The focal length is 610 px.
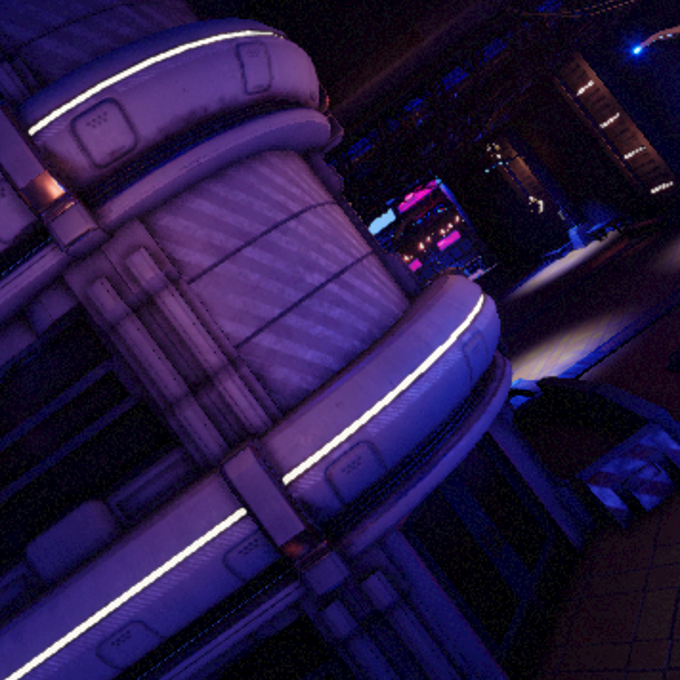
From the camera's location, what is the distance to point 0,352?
23.7 feet

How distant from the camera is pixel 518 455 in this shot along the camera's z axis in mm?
10384

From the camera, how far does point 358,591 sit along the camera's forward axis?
7372mm

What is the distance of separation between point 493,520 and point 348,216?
5.18 metres

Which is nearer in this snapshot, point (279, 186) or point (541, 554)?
point (279, 186)

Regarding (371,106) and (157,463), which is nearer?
(157,463)

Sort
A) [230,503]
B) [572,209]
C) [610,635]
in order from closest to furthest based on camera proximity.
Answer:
[230,503]
[610,635]
[572,209]

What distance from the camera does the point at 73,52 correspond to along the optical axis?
737 centimetres

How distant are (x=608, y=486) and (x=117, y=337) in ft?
25.8

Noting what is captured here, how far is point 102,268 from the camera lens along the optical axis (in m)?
7.03

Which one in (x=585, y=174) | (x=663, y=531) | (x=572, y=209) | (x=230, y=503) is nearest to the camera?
(x=230, y=503)

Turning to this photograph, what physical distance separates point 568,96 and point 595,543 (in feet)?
74.7

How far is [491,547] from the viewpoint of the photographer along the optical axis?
908 cm

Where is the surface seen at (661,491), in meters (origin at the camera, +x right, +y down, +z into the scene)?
(4.78, 2.31, 10.30)

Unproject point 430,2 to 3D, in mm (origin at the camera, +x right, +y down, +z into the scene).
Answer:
(2113, -8373, 15695)

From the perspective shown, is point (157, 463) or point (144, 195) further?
point (157, 463)

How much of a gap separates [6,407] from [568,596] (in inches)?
328

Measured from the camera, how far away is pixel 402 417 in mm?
6963

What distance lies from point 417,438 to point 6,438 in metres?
5.12

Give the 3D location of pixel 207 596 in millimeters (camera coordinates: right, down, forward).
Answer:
(-1475, 2795, 6515)

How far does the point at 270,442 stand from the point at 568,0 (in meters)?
18.8

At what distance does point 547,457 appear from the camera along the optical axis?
46.2 ft

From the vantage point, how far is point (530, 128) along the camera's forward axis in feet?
109
